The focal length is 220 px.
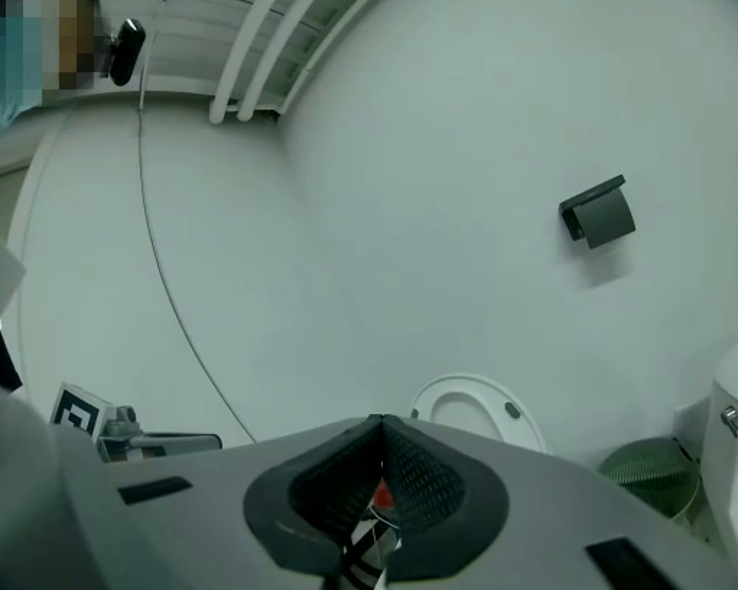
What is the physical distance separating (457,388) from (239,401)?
0.776 m

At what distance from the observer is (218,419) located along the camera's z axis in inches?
25.48

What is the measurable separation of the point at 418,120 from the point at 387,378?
1178mm

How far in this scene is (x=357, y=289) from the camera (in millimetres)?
1111

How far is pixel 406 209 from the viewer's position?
0.832 metres

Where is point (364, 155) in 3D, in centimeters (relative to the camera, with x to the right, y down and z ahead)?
(-2.5, -64.5, 91.8)

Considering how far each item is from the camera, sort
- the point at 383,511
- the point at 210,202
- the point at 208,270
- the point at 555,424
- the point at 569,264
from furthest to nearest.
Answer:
1. the point at 210,202
2. the point at 208,270
3. the point at 383,511
4. the point at 555,424
5. the point at 569,264

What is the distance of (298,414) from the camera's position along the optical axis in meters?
0.840

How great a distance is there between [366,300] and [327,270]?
1.035ft

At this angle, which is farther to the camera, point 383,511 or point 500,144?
point 383,511

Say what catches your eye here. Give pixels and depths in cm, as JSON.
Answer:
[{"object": "seat", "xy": [475, 411], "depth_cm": 43.2}]

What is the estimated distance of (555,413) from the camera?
54.2 cm

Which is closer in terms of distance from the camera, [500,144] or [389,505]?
[500,144]

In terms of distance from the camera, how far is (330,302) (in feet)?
3.819

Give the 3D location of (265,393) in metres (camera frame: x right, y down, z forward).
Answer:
(-0.425, 0.392, 0.792)

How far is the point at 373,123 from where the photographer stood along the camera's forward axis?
84.8 centimetres

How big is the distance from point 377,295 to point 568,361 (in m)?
0.799

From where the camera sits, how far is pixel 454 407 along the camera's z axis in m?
0.474
